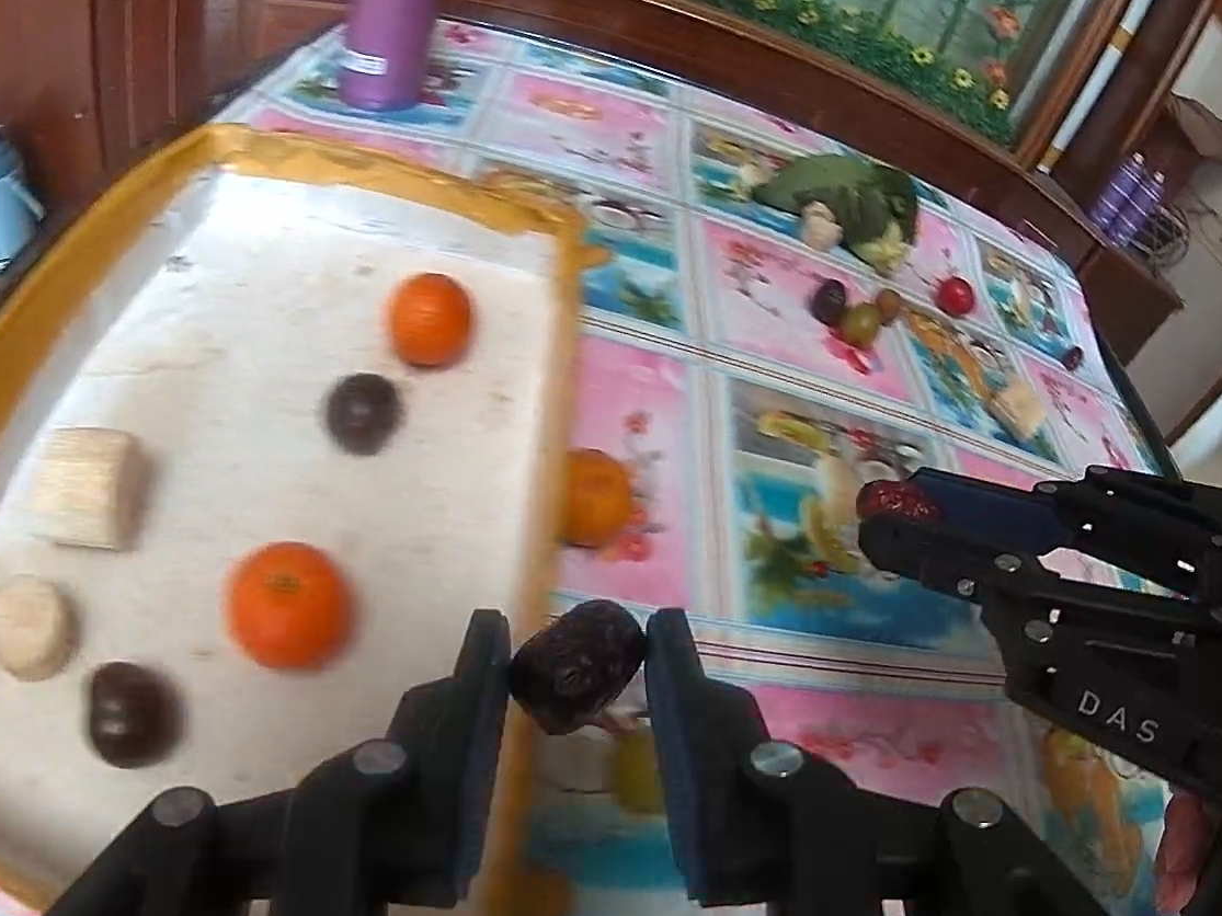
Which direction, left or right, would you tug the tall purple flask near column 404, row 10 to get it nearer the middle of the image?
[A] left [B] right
B
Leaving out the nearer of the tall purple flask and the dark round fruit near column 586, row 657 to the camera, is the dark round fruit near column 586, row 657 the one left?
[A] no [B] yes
A
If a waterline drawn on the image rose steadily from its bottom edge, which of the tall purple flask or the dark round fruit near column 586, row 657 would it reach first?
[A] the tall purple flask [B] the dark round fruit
B
